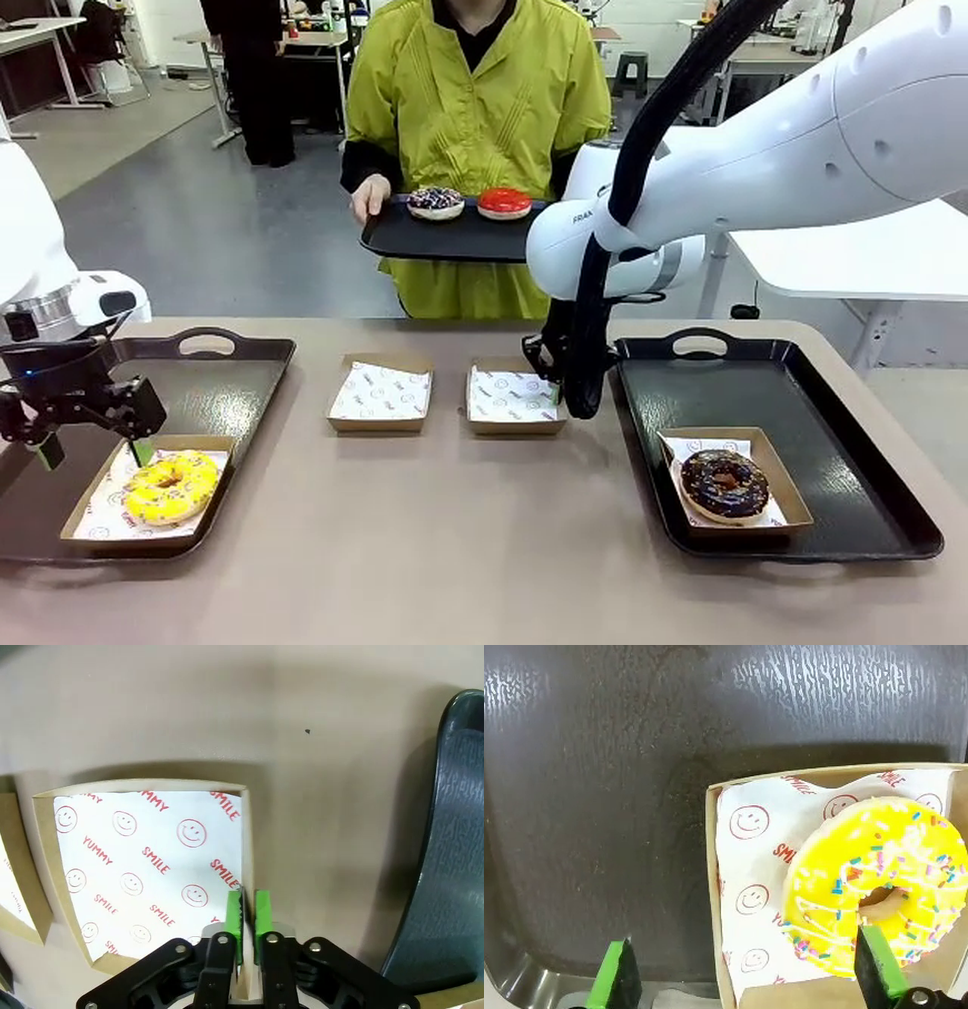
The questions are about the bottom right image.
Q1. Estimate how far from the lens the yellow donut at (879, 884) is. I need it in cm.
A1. 16.5

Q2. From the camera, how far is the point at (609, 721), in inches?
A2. 6.7

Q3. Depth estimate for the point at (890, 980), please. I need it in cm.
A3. 10.3

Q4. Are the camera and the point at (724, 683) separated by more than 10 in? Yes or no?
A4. No

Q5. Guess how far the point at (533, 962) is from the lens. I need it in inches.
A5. 9.1

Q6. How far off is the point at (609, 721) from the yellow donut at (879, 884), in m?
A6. 0.139

